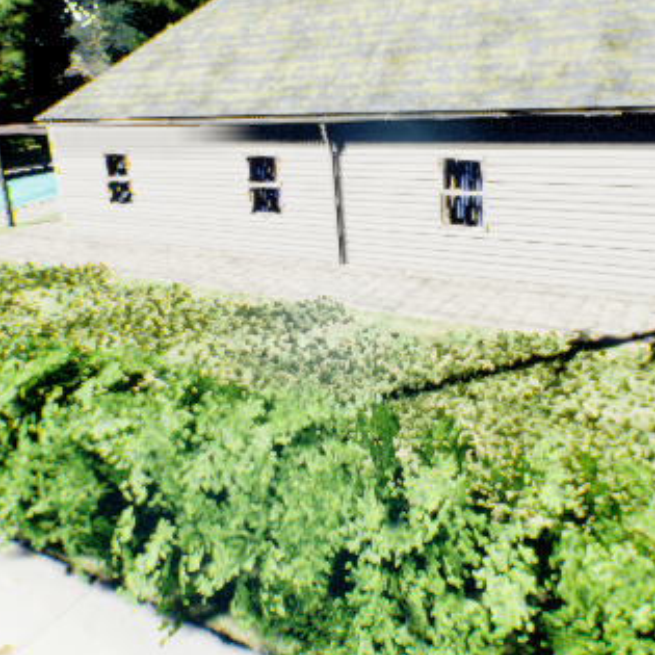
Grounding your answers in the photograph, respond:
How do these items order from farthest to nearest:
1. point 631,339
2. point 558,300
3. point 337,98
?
point 337,98, point 558,300, point 631,339

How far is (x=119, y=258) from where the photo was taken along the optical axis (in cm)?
1717

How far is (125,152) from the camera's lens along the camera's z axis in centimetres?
1772

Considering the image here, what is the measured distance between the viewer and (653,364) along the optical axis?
948 centimetres

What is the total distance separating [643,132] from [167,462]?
9627mm

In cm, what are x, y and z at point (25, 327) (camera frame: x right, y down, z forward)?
(-559, -12, 1296)

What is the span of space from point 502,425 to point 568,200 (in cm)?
560

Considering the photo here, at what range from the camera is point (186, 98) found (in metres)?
16.2

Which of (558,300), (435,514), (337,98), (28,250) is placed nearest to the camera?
(435,514)

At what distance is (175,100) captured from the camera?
1639cm

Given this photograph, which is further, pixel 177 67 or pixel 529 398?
pixel 177 67

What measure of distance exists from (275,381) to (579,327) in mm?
5010

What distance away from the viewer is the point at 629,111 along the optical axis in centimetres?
1068

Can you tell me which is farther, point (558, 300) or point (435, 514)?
point (558, 300)

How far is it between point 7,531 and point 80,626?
1387mm

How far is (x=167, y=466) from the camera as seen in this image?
546cm

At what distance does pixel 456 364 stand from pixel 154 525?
4727 mm

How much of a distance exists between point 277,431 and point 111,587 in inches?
94.1

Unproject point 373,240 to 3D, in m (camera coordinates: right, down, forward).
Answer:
(1.03, -2.00, 14.58)

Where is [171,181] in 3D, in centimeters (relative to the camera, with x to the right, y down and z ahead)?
(-404, -388, 1721)

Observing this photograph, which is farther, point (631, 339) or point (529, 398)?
point (631, 339)

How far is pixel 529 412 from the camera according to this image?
848 cm

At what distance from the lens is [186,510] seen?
18.7 ft
